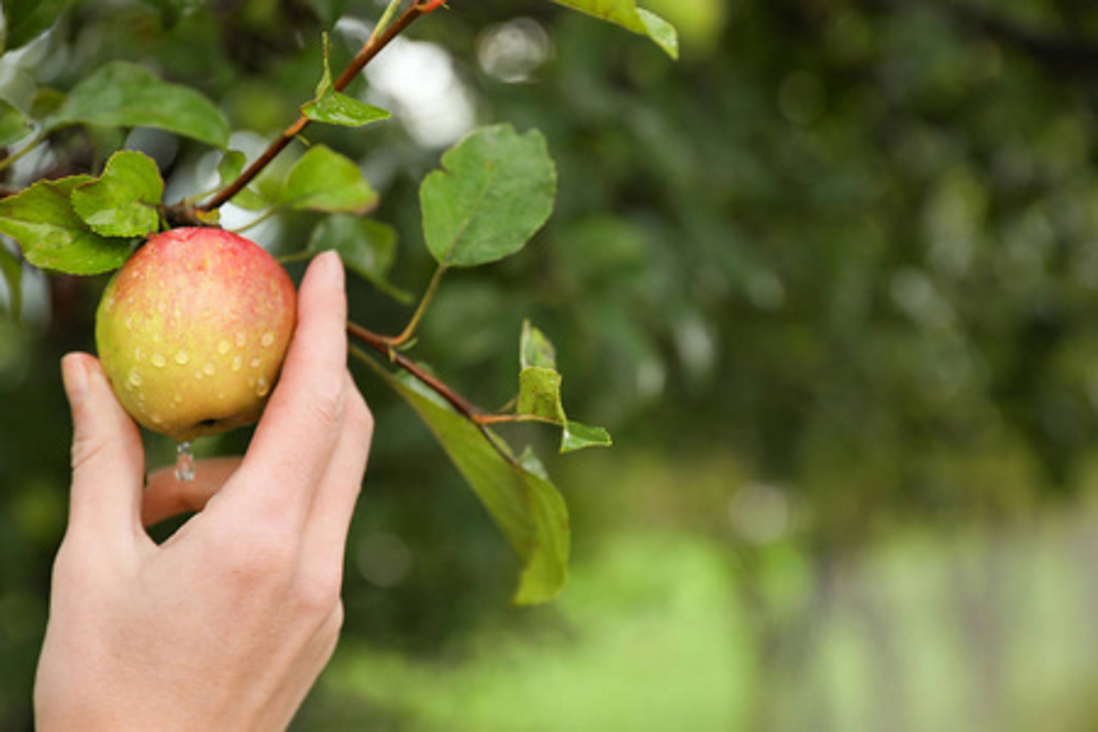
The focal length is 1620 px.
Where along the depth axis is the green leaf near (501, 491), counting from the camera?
53.0 centimeters.

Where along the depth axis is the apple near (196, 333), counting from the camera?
46.5 centimeters.

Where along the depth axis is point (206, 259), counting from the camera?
46.8 centimeters.

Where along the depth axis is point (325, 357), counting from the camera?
48.0 centimeters.

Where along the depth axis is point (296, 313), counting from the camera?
49.8 centimeters.

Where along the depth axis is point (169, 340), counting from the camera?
46.3 centimeters.

